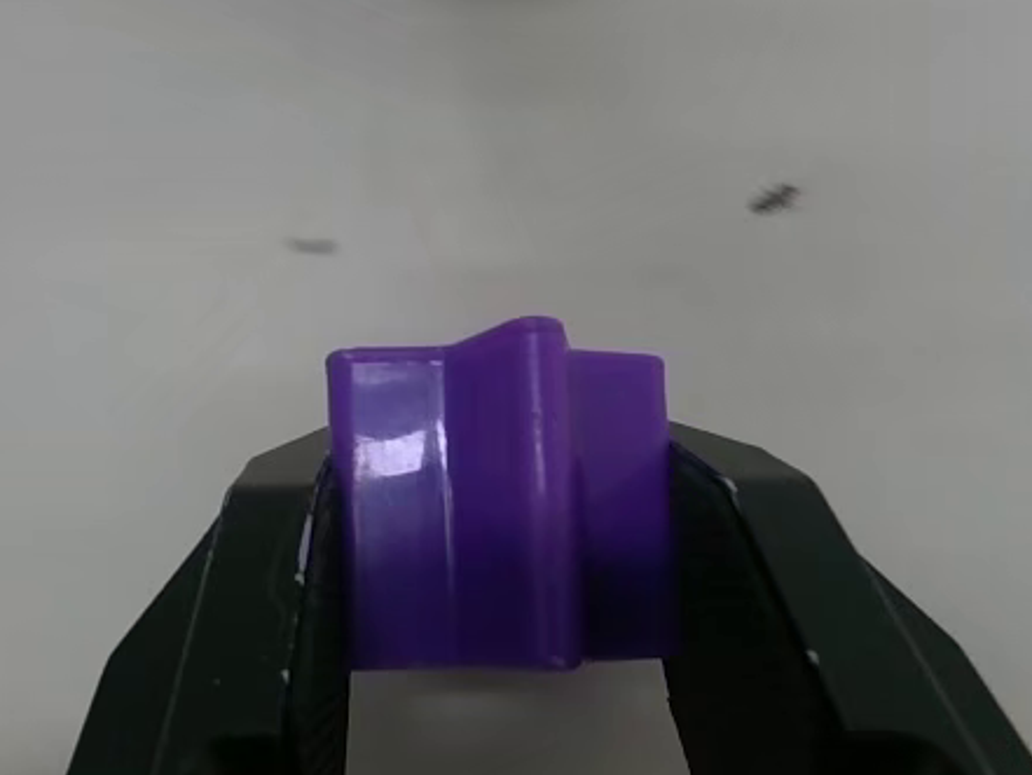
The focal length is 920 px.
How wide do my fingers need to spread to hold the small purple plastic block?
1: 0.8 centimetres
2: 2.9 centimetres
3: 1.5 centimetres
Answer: 2: 2.9 centimetres
